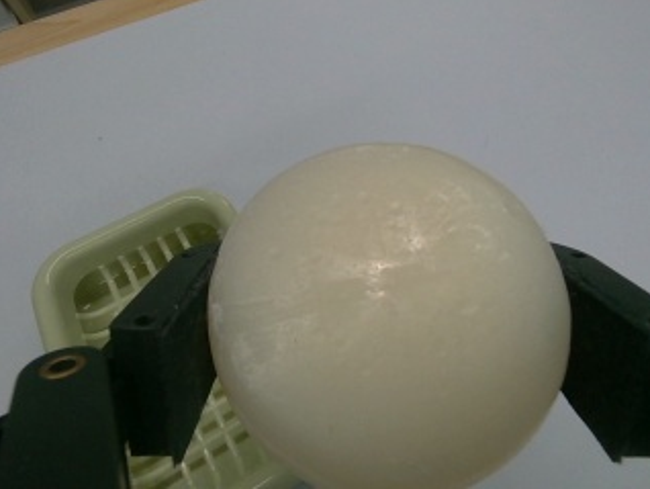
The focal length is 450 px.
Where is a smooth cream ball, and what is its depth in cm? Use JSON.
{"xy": [391, 305], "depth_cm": 6.9}
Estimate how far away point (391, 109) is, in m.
0.253
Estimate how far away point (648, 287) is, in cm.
20.1
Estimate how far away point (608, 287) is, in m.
0.077
